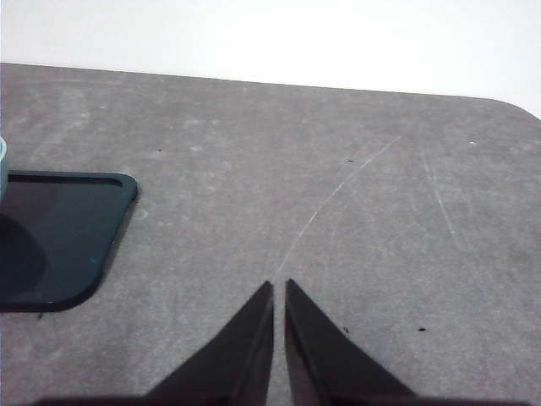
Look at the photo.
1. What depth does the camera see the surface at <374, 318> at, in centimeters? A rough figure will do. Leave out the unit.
26
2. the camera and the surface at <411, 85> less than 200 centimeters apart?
yes
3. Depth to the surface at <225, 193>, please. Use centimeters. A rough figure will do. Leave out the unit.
38
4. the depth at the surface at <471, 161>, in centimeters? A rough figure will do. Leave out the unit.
49
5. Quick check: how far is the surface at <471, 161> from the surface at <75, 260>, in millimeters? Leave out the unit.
456
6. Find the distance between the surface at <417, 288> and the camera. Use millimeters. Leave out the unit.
292
